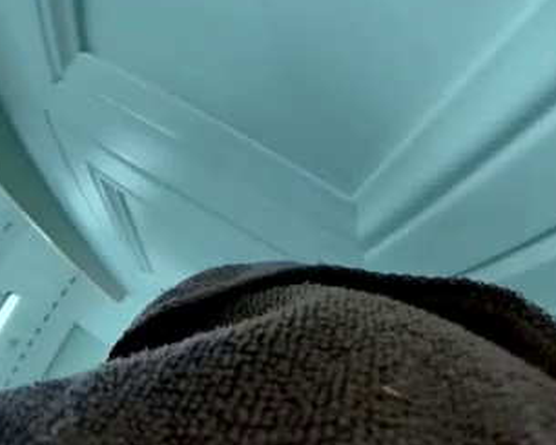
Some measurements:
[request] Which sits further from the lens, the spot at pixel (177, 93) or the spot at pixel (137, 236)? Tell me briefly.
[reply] Looks like the spot at pixel (137, 236).
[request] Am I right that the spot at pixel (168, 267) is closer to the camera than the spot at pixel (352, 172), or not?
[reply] no
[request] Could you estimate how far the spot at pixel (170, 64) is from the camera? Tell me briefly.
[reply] The spot at pixel (170, 64) sits about 75 mm away.
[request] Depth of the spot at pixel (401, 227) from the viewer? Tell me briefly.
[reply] Close to 78 mm.
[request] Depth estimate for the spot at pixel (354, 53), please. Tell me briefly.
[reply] The spot at pixel (354, 53) sits about 53 mm away.
